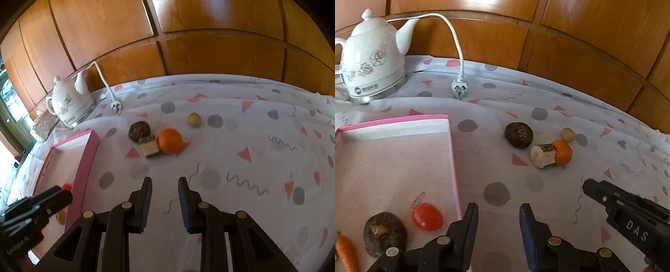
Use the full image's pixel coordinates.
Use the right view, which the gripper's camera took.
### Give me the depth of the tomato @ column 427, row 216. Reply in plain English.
The tomato @ column 427, row 216 appears at a camera distance of 129 millimeters.

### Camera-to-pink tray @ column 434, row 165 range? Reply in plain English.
From the lens, the pink tray @ column 434, row 165 is about 195 millimeters away.

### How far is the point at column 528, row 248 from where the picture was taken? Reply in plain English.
From the lens, the point at column 528, row 248 is about 74 millimeters away.

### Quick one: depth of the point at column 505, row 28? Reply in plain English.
From the viewpoint of this photo, the point at column 505, row 28 is 352 millimeters away.

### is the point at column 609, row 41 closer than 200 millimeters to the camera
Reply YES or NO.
NO

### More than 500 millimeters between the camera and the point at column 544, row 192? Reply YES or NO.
NO

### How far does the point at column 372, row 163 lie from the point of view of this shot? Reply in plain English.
The distance between the lens and the point at column 372, row 163 is 174 millimeters.

